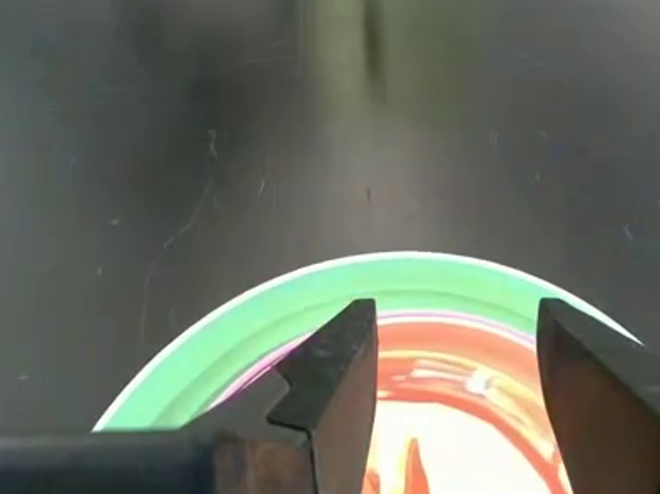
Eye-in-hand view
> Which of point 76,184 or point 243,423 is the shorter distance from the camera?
Point 243,423.
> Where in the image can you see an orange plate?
445,428
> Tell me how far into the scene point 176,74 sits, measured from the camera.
Approximately 32.1 cm.
